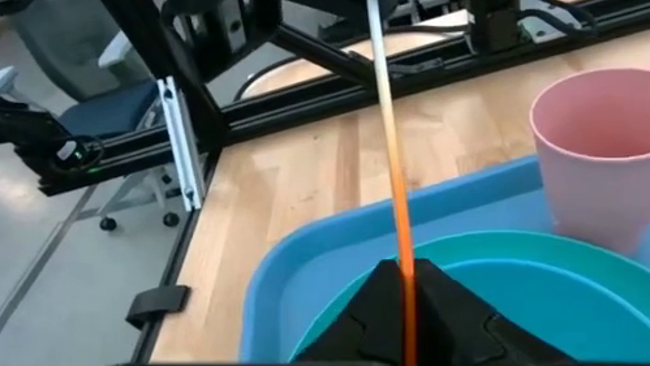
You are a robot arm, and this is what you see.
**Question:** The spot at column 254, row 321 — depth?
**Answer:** 31.3 cm

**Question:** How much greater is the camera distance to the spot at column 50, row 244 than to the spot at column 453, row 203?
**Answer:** 177.8 cm

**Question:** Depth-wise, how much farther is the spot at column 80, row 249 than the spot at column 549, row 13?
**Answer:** 158.0 cm

